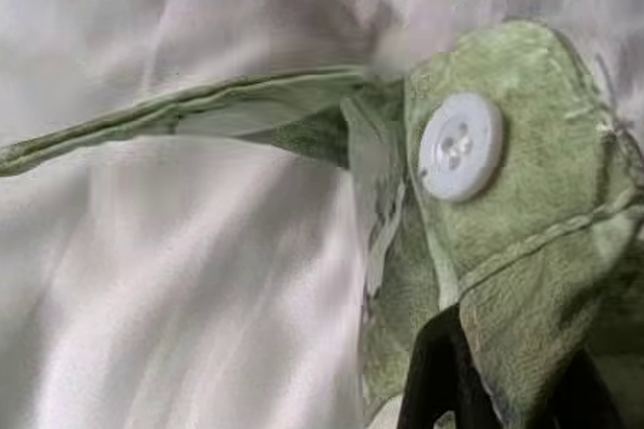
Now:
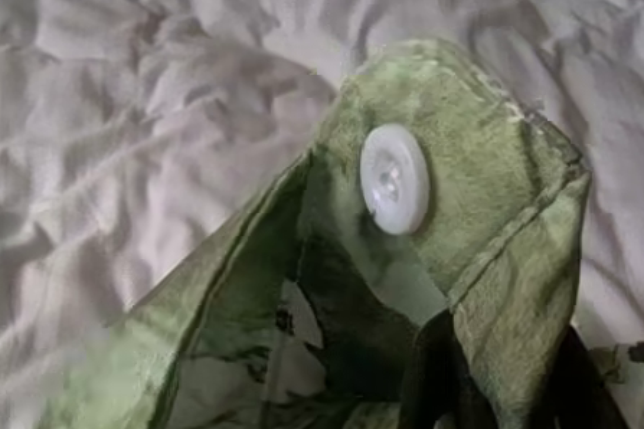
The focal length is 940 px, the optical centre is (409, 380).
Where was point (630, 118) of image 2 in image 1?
out of view
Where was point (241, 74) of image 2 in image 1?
out of view
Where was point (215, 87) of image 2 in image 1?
out of view
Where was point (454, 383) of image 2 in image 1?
on the gripper
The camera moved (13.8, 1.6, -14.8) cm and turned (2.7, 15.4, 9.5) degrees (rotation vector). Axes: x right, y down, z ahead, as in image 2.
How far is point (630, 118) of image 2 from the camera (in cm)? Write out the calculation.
Match in image 1: out of view, so can't triangulate
Depth ≈ 57.2 cm
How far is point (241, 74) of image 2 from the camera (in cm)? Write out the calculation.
Match in image 1: out of view, so can't triangulate
Depth ≈ 52.2 cm
